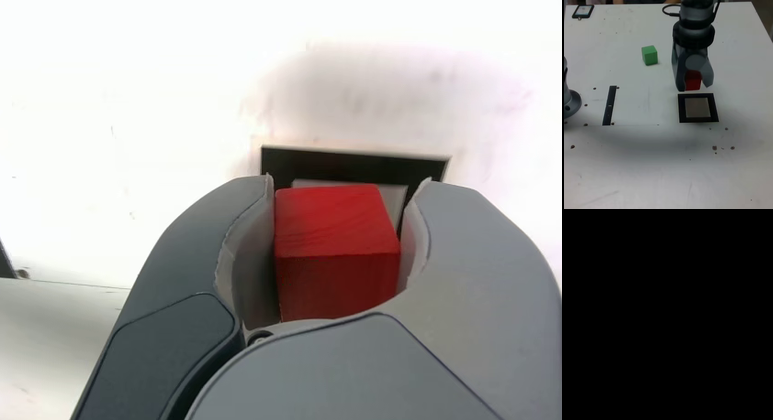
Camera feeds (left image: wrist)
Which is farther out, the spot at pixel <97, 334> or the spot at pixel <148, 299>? the spot at pixel <97, 334>
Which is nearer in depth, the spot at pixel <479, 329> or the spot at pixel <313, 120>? the spot at pixel <479, 329>
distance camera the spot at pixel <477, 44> 0.158 metres
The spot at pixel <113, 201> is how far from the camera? 0.209 metres
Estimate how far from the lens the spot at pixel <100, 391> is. 0.060 metres
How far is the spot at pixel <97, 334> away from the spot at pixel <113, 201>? 0.127 metres
